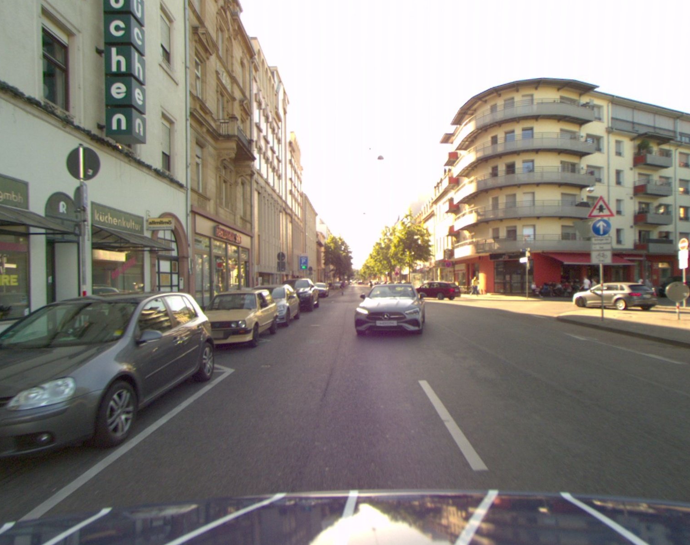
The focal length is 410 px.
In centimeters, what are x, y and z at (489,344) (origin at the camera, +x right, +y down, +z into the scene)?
(341, 172, 962)

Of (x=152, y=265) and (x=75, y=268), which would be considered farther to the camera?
(x=152, y=265)

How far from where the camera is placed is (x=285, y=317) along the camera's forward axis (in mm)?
13829

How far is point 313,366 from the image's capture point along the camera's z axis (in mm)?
8047

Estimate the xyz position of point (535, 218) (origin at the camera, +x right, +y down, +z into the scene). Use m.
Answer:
(16.35, -4.59, 35.03)

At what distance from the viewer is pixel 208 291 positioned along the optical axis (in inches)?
760

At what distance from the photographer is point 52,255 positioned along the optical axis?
33.6 ft

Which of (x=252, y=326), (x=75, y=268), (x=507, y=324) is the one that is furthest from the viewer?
(x=507, y=324)

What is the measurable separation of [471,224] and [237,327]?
35104 mm

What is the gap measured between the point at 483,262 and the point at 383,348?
31777mm

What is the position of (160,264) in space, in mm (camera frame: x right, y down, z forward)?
(-6623, -261, 15007)

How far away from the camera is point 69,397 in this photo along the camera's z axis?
3600 millimetres

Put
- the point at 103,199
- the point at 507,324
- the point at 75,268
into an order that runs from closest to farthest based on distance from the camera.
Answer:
the point at 75,268
the point at 103,199
the point at 507,324

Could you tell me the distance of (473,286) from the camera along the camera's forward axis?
35965 millimetres

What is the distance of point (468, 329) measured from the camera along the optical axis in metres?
12.3

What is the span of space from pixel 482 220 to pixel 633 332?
90.0 ft

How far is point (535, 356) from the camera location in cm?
821

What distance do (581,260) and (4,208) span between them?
3562 centimetres

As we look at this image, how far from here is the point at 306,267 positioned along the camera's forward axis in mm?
49352

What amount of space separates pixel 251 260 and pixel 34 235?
768 inches

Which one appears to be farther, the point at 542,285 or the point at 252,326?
the point at 542,285

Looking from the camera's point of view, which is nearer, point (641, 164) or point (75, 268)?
point (75, 268)

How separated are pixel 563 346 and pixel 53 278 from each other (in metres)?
12.3
